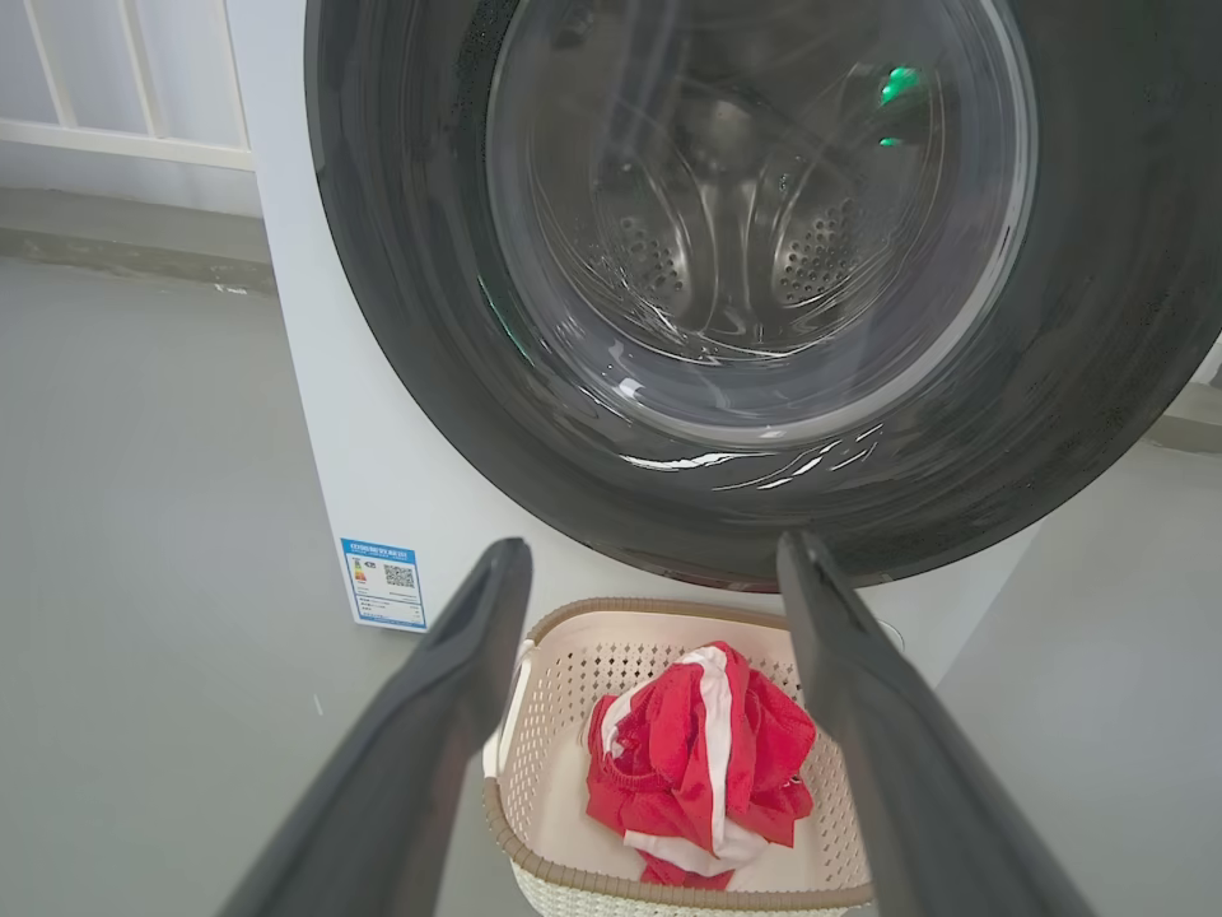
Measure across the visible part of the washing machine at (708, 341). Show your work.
Actual span ~ 56.0 cm
Edge pixels: (289, 341), (1212, 341)
Span in the image = 1212 - 289 = 923 px
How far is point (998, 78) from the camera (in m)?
0.330
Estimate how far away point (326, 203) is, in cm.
36.2
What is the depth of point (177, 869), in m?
0.451
